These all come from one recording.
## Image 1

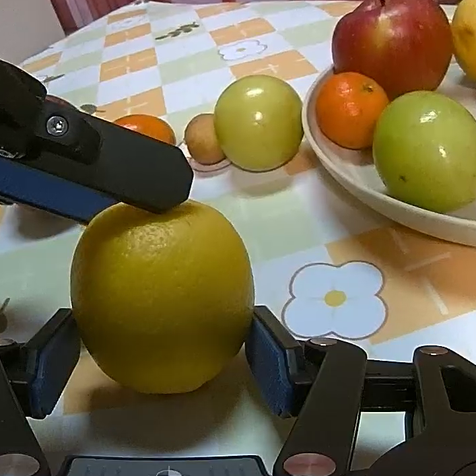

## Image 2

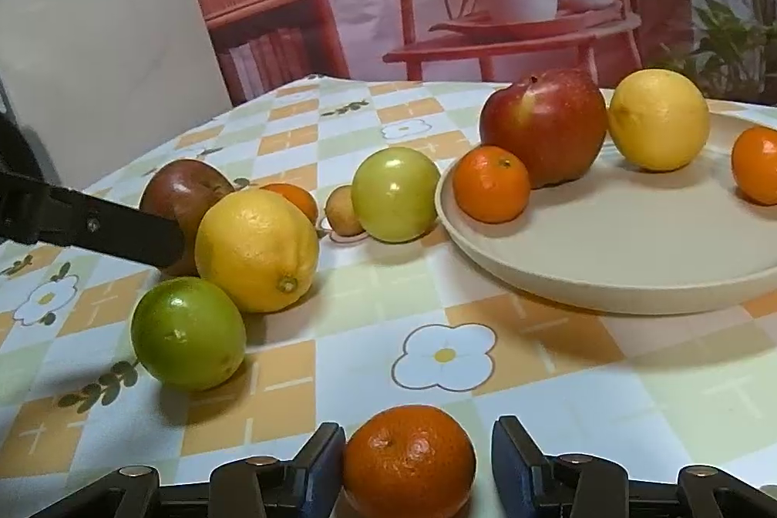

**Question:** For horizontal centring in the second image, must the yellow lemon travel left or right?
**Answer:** right

